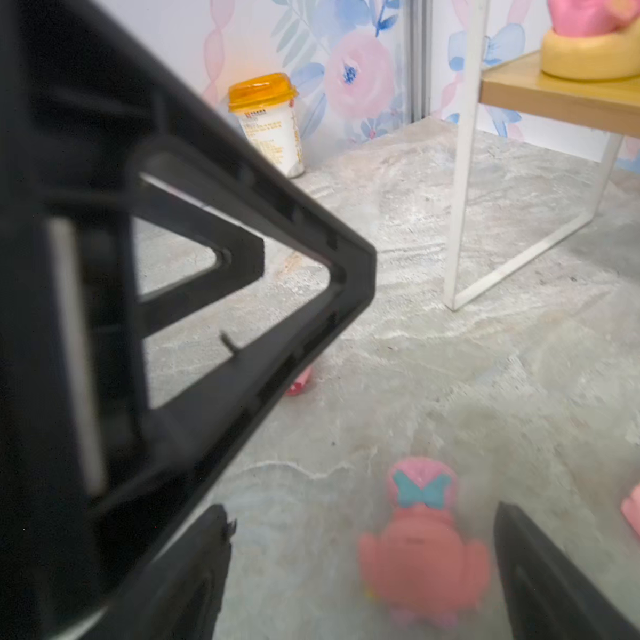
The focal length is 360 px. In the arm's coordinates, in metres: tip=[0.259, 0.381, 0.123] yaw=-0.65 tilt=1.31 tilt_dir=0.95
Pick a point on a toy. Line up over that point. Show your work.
Toy: pixel (423, 569)
Spot straight below the gripper: (390, 613)
Error right in the image: about 0.016 m
Error up in the image: about 0.011 m
Image right, in the arm's axes = (cos(yaw), sin(yaw)) = (cos(-0.65), sin(-0.65)) = (0.796, -0.605)
Image up, in the arm's axes = (-sin(yaw), cos(yaw)) = (0.605, 0.796)
Move = error right * image right + error up * image up = 0.016 * (0.796, -0.605) + 0.011 * (0.605, 0.796) = (0.019, -0.001) m
New position = tip + move = (0.259, 0.381) + (0.019, -0.001) = (0.278, 0.380) m
Length of the move = sqrt(0.019^2 + (-0.001)^2) = 0.019 m
Lined up already (within 0.02 m)? 0.019 < 0.02, so yes
